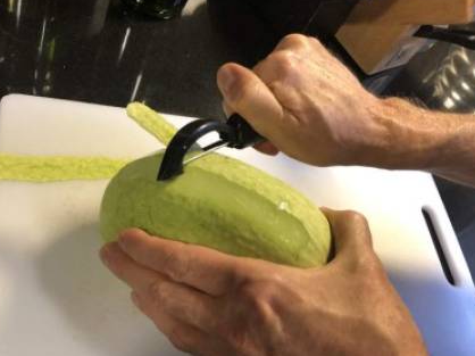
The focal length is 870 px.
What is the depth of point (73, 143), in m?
0.729
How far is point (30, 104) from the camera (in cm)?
72.6
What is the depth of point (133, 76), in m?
0.801
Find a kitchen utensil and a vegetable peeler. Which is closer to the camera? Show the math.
Kitchen utensil: at (98, 313), depth ≈ 65.6 cm
Vegetable peeler: at (196, 132), depth ≈ 58.8 cm
Depths: 58.8 < 65.6
Answer: vegetable peeler
